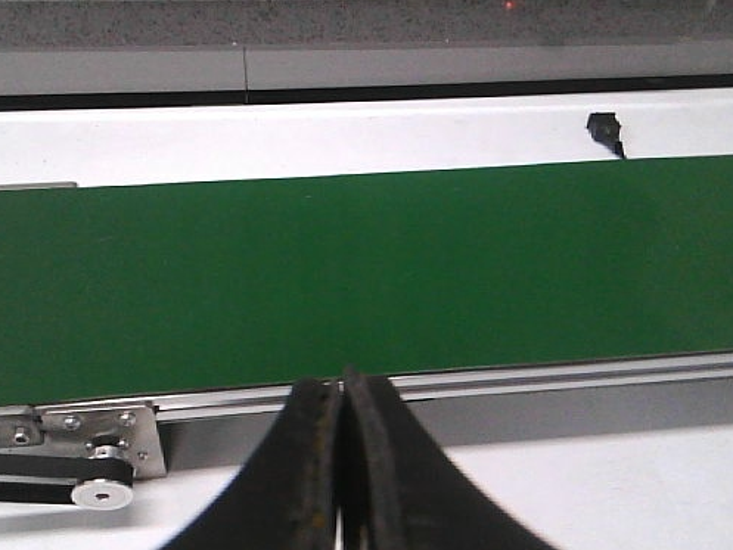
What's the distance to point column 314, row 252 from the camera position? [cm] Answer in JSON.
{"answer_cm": 39.6}
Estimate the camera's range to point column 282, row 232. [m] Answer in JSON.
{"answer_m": 0.406}
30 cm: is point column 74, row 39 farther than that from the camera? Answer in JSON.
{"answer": true}
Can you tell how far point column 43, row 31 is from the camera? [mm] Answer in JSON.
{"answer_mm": 530}
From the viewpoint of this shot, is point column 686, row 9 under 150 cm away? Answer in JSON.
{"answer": true}
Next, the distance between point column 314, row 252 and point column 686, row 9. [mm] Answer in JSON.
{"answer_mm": 394}
